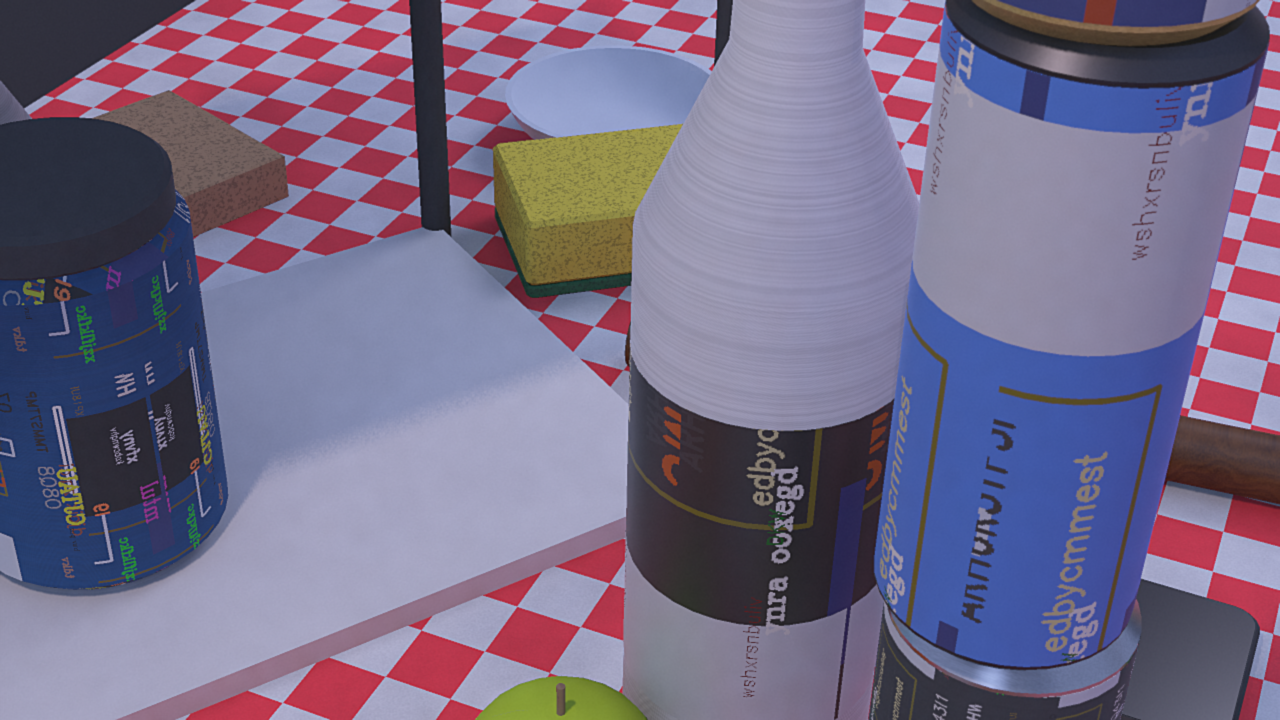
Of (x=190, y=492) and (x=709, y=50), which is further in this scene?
(x=709, y=50)

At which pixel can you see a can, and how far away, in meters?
(1053,327), 0.307 meters

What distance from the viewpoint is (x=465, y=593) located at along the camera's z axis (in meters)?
0.615

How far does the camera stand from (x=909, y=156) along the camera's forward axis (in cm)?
88.6

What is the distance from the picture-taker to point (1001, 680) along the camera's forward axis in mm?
359

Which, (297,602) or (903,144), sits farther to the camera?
(903,144)

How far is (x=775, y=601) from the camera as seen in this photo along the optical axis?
1.592 feet

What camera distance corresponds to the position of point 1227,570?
64.0 cm

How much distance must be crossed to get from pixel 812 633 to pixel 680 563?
0.138ft

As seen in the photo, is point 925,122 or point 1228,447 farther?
point 925,122

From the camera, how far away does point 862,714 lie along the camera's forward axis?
0.538 m

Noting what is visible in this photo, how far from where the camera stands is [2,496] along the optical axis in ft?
1.895

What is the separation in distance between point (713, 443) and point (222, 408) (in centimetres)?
29.0

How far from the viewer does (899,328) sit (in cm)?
45.0

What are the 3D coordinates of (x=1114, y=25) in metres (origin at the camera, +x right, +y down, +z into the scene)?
(0.072, -0.051, 0.275)

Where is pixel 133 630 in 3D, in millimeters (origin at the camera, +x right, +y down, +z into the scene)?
(-165, 88, 589)

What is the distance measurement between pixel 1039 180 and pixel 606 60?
64.0 centimetres

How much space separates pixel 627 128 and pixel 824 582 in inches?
17.65
